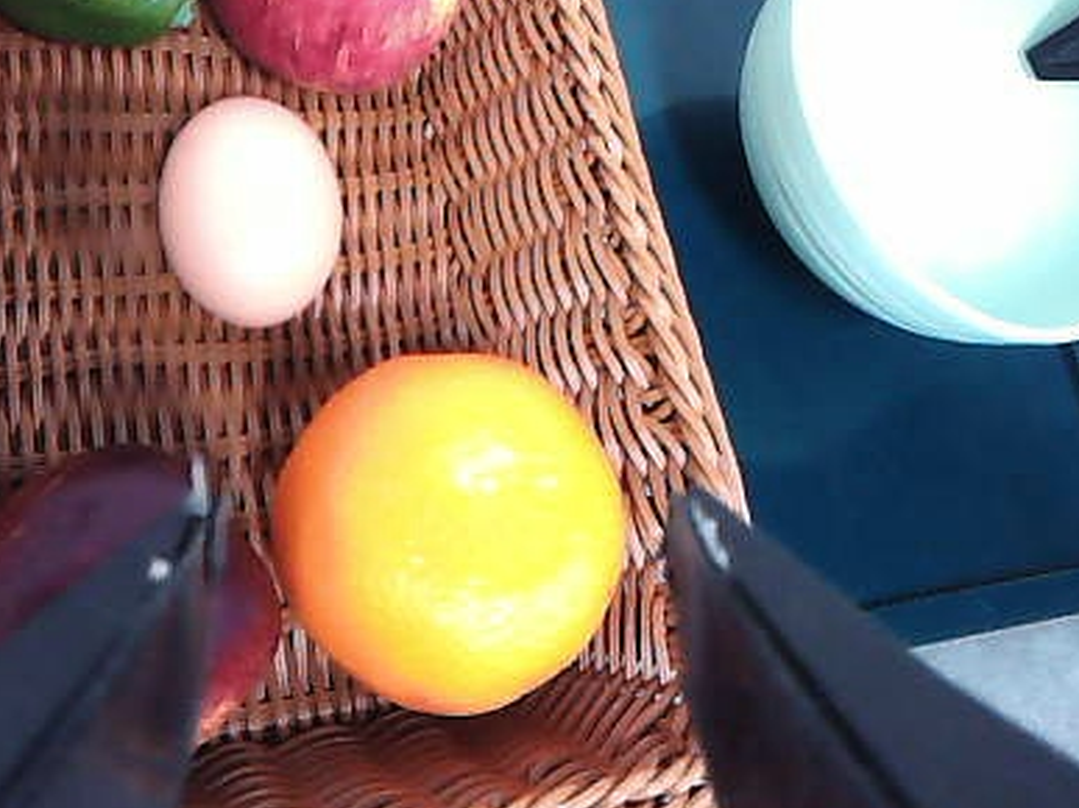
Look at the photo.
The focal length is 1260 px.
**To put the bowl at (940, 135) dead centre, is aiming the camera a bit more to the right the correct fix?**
Yes

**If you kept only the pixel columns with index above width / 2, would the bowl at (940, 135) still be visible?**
Yes

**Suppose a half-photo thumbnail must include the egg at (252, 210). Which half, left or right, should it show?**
Left

